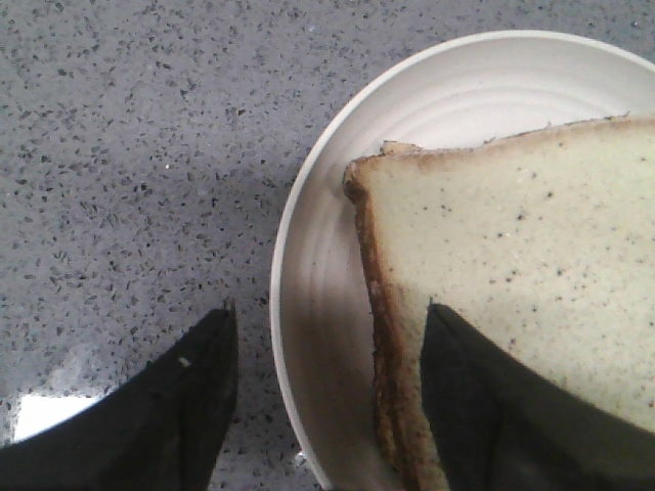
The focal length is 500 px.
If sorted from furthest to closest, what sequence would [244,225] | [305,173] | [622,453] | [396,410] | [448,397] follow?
[244,225] > [305,173] > [396,410] > [448,397] > [622,453]

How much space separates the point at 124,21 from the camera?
202 mm

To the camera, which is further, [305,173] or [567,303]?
[305,173]

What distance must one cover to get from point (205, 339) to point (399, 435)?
0.07 meters

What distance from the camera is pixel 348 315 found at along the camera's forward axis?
0.611 feet

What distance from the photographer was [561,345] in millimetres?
143

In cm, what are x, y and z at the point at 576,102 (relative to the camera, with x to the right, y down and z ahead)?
(10.2, -5.0, 20.9)

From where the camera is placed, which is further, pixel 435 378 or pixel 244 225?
pixel 244 225

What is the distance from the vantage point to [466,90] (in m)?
0.20

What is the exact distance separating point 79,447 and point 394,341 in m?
0.09

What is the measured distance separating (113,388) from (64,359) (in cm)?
1.9

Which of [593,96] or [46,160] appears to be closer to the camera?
[46,160]

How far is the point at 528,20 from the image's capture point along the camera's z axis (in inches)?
9.01

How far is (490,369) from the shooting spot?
8.8 cm

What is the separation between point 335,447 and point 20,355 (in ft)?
0.36

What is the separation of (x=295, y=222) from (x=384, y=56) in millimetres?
90

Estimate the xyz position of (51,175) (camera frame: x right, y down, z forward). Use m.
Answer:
(-0.101, -0.017, 0.185)

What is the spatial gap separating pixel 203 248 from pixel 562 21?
18.9 centimetres

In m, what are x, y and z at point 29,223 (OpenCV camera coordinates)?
(-0.107, 0.000, 0.181)

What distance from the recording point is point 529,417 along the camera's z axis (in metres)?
0.07

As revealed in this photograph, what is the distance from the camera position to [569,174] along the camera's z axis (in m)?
0.15

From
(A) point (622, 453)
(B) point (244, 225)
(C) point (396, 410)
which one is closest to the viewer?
(A) point (622, 453)

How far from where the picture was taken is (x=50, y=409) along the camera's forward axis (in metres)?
0.17
